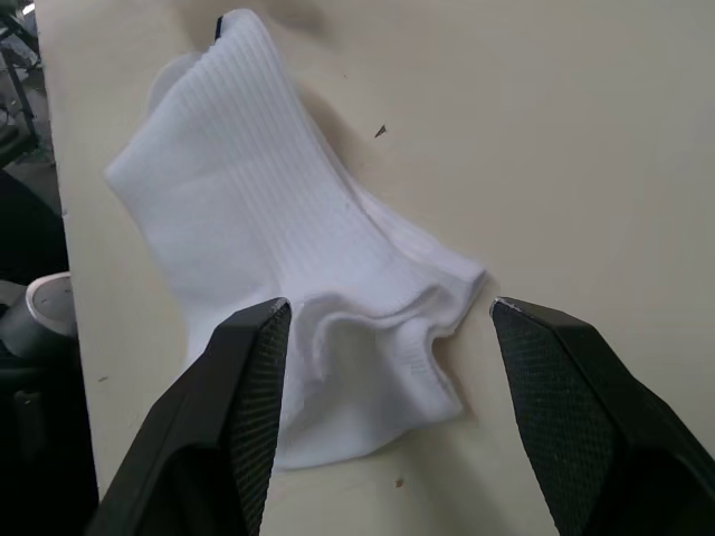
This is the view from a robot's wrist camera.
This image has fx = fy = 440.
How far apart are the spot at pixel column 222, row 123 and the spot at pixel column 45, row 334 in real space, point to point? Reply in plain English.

11.7 inches or so.

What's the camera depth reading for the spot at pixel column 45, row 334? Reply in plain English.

The camera is 13.7 inches from the spot at pixel column 45, row 334.

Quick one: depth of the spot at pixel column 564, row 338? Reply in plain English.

Somewhere near 2.9 inches.

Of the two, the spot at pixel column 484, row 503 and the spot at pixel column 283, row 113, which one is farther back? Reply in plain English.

The spot at pixel column 283, row 113 is more distant.

